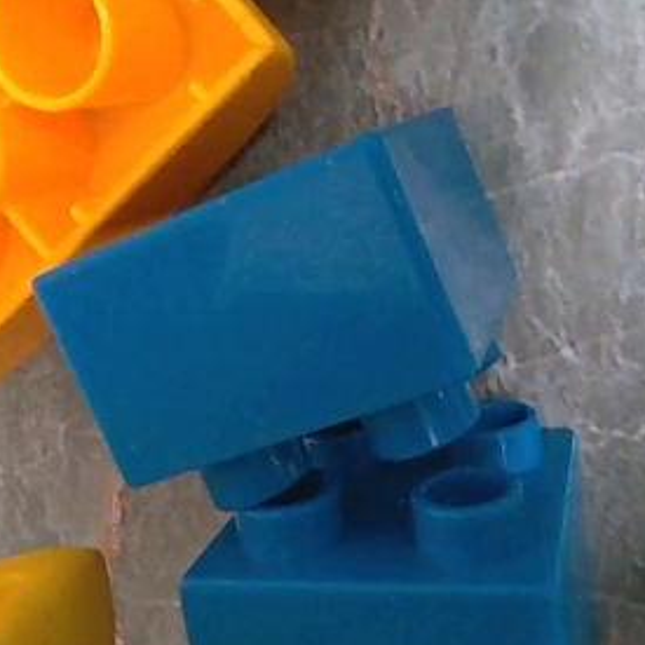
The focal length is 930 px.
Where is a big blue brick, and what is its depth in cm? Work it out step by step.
Position in the image: (338, 292)
Edges: (240, 191), (337, 422)
Size in the image = √((337 − 240)² + (422 − 191)²) = 251 px
Physical size ≈ 1.9 cm
Distance from the camera = focal length × physical size ÷ size in the image = 930 × 1.9 ÷ 251 = 7.0 cm
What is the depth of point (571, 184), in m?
0.09
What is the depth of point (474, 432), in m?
0.09
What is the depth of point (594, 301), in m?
0.09
